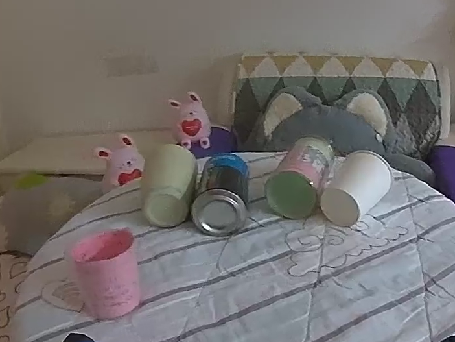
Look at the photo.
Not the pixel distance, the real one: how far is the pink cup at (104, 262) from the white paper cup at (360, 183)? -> Close to 0.301m.
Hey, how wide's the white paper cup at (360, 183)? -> I'd say 0.064m.
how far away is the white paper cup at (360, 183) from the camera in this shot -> 0.467m.
